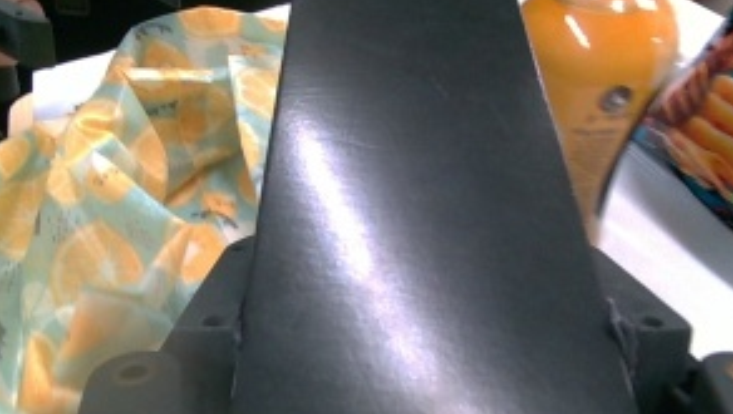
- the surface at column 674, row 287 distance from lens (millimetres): 265
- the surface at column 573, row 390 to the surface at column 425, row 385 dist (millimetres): 17
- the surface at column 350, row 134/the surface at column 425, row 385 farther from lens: surface at column 350, row 134
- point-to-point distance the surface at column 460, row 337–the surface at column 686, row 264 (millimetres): 257
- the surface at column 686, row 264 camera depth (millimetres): 274
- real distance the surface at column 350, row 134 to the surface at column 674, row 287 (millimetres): 240
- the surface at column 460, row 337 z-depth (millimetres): 65
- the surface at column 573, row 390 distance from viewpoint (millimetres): 62
